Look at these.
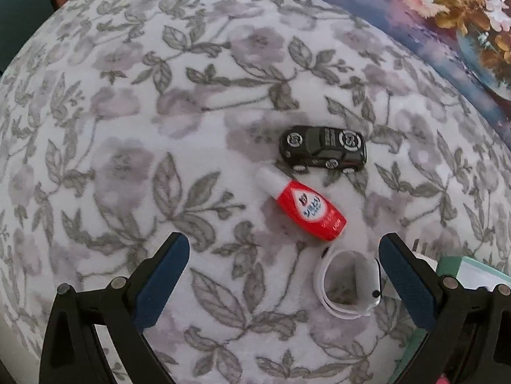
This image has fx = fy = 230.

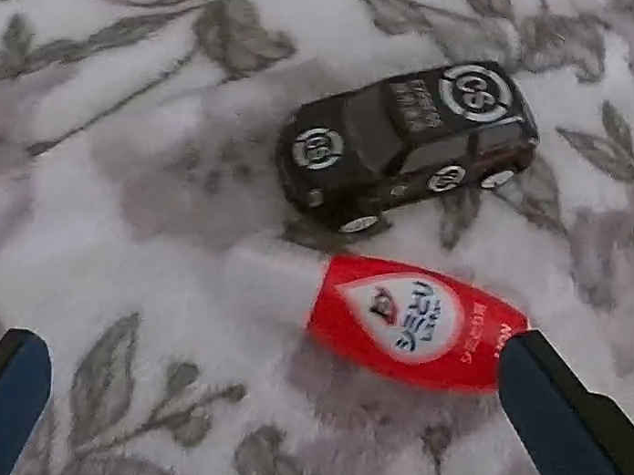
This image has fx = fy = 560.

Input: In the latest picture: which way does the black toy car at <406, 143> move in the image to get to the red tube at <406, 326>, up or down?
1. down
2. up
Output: 1.
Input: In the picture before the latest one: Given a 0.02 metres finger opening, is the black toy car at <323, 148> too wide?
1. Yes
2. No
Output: 1.
